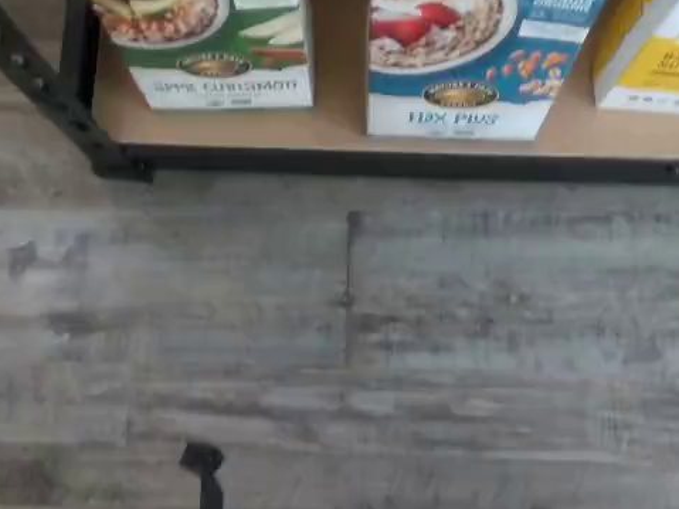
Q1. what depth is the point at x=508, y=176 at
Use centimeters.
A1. 70.8cm

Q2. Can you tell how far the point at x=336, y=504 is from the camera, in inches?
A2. 26.7in

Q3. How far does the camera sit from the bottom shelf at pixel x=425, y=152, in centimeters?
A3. 65.6cm

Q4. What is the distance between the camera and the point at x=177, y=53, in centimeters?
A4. 56.4cm

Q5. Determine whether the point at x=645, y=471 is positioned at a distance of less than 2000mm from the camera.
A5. yes

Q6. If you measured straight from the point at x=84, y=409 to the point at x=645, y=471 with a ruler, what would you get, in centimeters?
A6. 45.5cm

